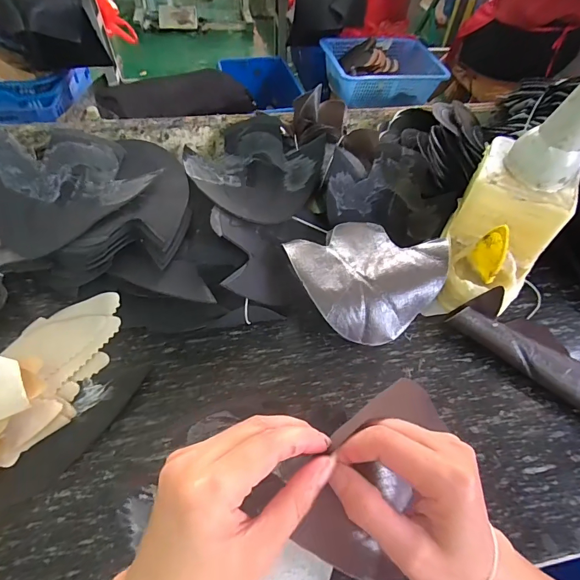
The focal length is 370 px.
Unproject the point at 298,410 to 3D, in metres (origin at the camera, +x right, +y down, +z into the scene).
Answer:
(0.008, 0.118, 0.364)

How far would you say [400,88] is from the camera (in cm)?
123.2

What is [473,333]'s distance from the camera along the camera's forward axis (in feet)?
1.337

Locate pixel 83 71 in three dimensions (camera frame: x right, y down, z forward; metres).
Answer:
(-0.931, -0.985, 1.682)

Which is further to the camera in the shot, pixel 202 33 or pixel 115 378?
pixel 202 33

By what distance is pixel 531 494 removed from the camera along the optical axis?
0.334 m

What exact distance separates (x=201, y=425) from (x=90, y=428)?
10.4 cm

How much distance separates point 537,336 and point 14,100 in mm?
1823

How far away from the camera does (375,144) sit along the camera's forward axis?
1.586ft

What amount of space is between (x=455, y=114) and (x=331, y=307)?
34.3 centimetres

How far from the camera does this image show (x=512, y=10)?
1143 millimetres

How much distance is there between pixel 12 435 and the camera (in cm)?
31.7

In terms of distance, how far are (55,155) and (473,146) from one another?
0.524 metres

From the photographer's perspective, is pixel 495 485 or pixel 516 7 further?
pixel 516 7

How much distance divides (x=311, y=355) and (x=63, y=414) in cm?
24.0

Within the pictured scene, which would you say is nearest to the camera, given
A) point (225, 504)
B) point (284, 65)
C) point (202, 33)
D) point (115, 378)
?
point (225, 504)

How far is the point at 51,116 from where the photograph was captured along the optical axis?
1.427m

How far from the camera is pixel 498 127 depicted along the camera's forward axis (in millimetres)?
524

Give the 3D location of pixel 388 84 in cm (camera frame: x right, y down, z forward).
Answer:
(31.4, -65.6, 119.2)

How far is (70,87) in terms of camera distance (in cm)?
156.9

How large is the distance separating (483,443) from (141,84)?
1.159 m

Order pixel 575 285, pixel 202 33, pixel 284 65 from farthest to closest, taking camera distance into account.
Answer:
pixel 202 33 → pixel 284 65 → pixel 575 285

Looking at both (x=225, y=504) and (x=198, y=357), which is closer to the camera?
(x=225, y=504)
